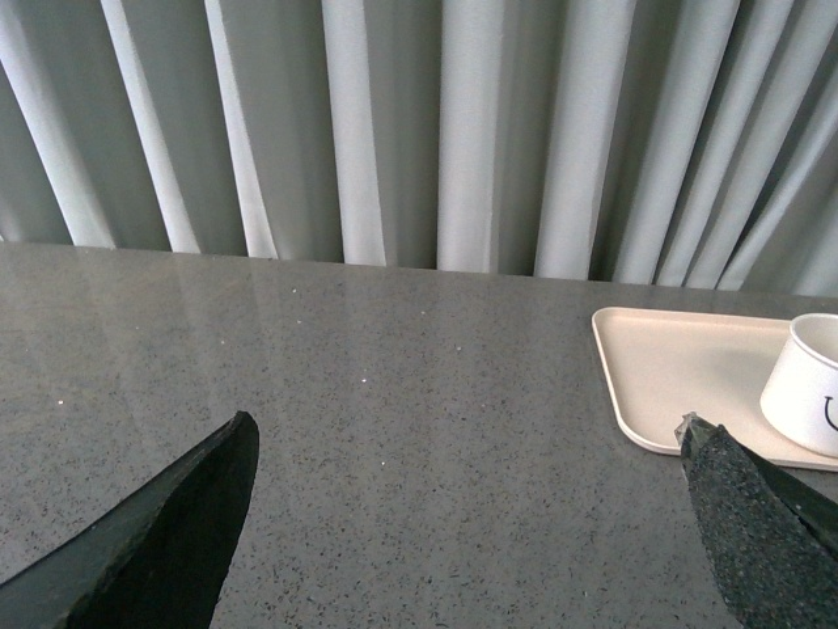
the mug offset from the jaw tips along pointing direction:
24 centimetres
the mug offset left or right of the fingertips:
Right 29 centimetres
